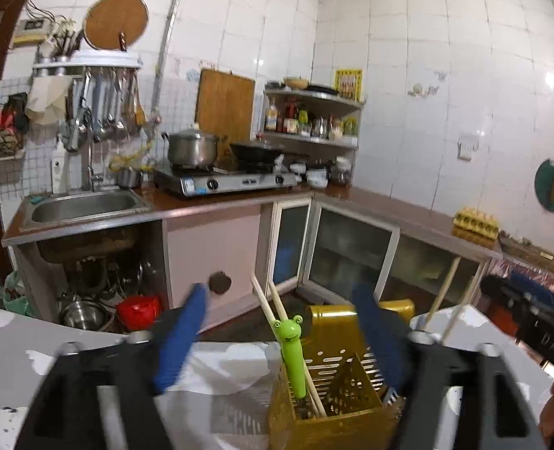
The actual distance between the spot at pixel (x=217, y=387) and the spot at pixel (x=317, y=45) is close to 2.45 metres.
From where the picture was taken, the spot at pixel (x=94, y=44) is about 0.78 metres away.
Between the spot at pixel (x=111, y=96) and the spot at pixel (x=341, y=69), the nearer to the camera turns out to be the spot at pixel (x=111, y=96).
Of the two, the spot at pixel (x=317, y=45) and the spot at pixel (x=217, y=387), the one nearest the camera is the spot at pixel (x=217, y=387).
A string stretched from the spot at pixel (x=232, y=81) to the spot at pixel (x=370, y=179) would measure 1.21 metres.
A string stretched from the spot at pixel (x=111, y=96) to the spot at pixel (x=94, y=44) would measure 0.33 metres.
